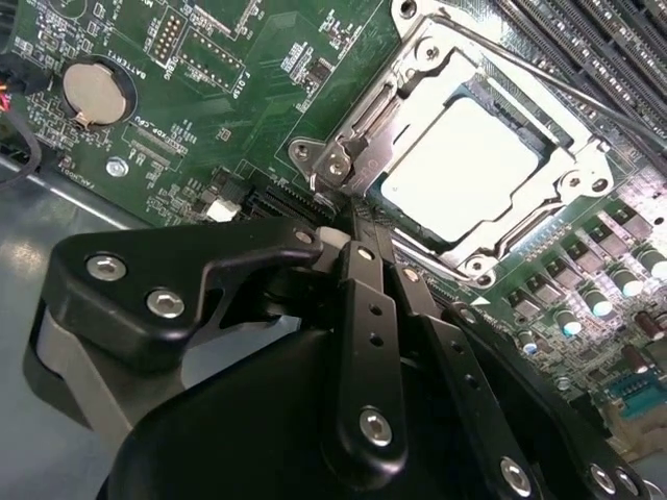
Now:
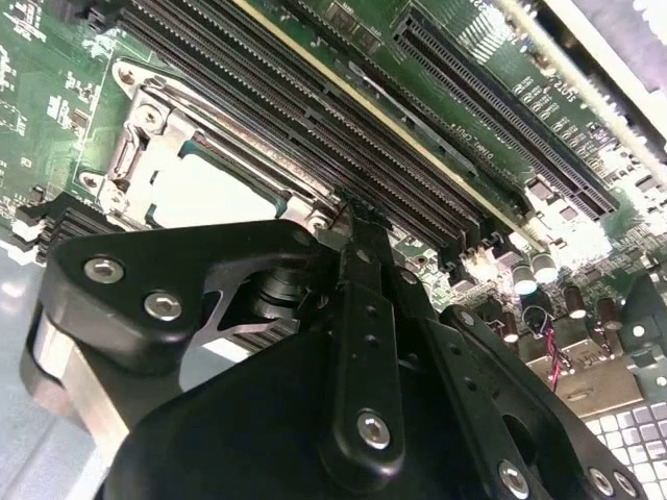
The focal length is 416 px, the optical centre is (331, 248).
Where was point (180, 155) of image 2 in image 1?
[447, 103]
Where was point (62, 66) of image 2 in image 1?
[325, 2]
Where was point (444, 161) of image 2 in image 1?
out of view
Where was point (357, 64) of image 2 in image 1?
out of view
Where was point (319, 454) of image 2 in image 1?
on the gripper
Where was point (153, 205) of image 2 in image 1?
[384, 174]
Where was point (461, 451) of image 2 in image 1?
on the gripper
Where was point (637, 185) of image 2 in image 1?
out of view
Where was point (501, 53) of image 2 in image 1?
out of view
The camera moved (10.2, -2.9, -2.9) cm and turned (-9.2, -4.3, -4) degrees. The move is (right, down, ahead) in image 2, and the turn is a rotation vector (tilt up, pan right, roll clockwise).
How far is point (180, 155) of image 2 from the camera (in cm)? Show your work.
In image 1: (447, 103)
Lens distortion: small
Corrected for the turn = (447, 103) rotated by (9.2, 4.3, 4) degrees = (505, 29)
Parallax in x = 505 − 180 = 325 px
Pixels from centre = 505 − 331 = 174 px
Depth = (focal length × move right − pixels from centre × move ahead) / parallax = (416 × 10.2 − 174 × (-2.9)) / 325 = (4243.2 − (-504.6)) / 325 = 4747.8 / 325 = 14.6 cm
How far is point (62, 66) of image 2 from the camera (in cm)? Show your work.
In image 1: (325, 2)
Lens distortion: small
Corrected for the turn = (325, 2) rotated by (9.2, 4.3, 4) degrees = (379, -98)
Parallax in x = 379 − 62 = 317 px
Pixels from centre = 379 − 331 = 48 px
Depth = (focal length × move right − pixels from centre × move ahead) / parallax = (416 × 10.2 − 48 × (-2.9)) / 317 = (4243.2 − (-139.2)) / 317 = 4382.4 / 317 = 13.8 cm
